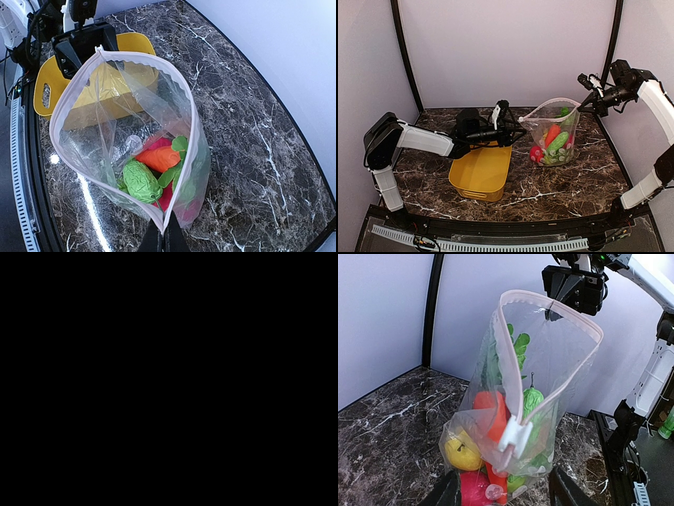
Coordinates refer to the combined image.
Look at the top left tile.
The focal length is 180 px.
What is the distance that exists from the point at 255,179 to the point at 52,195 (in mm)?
504

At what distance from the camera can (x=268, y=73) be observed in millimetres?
506

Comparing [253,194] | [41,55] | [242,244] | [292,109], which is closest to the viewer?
[242,244]

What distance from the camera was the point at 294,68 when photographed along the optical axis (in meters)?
0.40

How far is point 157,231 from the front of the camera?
0.07 m

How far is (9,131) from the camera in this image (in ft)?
1.46

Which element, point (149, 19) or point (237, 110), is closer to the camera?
point (237, 110)

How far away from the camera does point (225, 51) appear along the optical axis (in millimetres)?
569

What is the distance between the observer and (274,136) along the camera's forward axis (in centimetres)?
43.0

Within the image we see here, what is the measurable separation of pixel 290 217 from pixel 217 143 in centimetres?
28.3

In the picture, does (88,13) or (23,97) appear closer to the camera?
(88,13)

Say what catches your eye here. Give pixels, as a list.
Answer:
- orange-red plastic carrot (157, 157)
- stem (156, 201)

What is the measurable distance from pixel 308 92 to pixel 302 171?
0.721 ft

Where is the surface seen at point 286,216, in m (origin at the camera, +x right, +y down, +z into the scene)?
(0.308, 0.224, 0.340)

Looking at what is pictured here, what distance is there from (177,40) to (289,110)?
17.77 inches

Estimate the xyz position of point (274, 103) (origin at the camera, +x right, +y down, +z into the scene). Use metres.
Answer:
(0.343, -0.072, 0.476)

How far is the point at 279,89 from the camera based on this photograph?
1.607 ft

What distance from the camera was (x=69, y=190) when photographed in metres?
0.38
